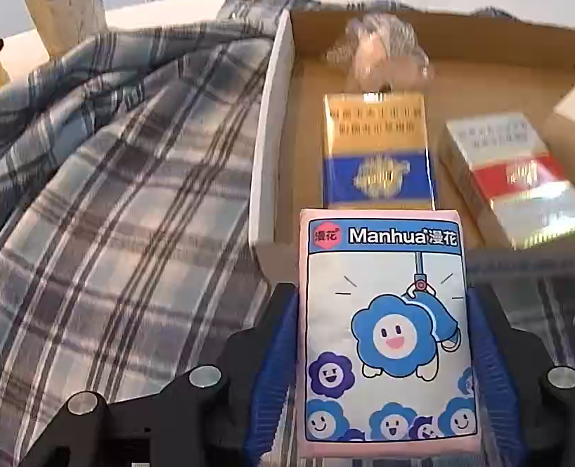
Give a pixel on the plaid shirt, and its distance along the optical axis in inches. (69, 200), 9.3 inches
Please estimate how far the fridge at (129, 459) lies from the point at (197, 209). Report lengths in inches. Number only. Not found.
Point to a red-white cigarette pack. (515, 179)
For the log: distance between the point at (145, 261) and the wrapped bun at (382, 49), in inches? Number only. 6.9
